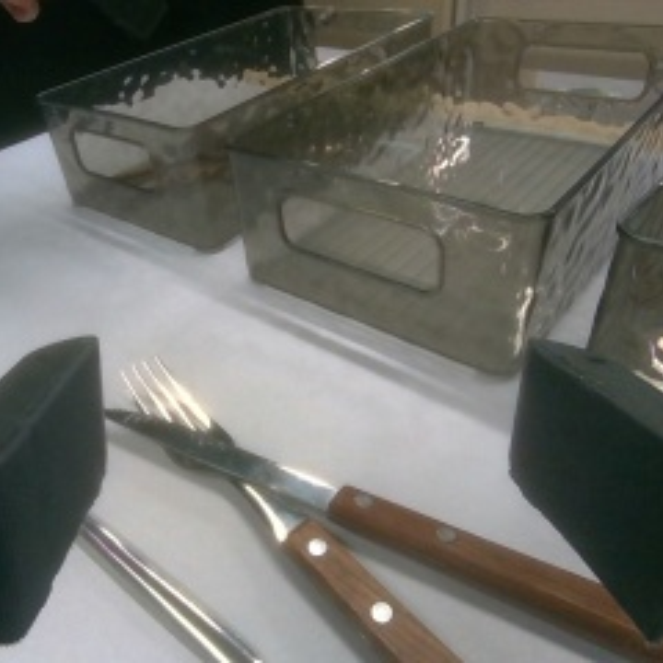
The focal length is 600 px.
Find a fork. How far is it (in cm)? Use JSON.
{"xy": [385, 628], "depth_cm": 16.5}
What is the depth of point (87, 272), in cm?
36.1
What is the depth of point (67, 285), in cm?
35.0
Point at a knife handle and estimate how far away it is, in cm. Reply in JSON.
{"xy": [556, 592], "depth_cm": 16.6}
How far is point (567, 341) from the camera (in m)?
0.263
